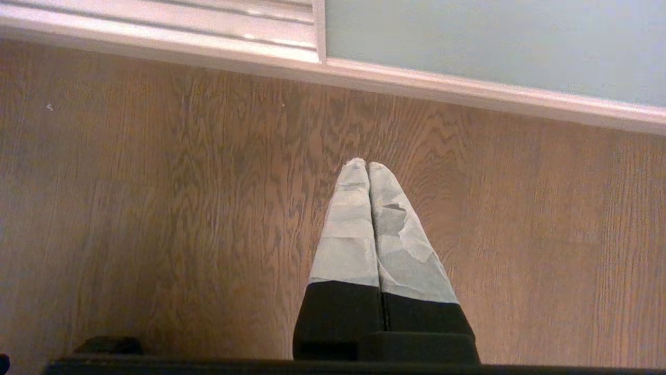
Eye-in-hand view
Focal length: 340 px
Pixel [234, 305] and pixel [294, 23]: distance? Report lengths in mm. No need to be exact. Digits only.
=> 508
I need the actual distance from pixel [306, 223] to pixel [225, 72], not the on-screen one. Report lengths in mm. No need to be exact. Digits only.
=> 320
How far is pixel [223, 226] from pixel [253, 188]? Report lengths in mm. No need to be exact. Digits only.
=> 89
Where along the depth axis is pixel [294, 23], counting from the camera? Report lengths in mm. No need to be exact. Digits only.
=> 552
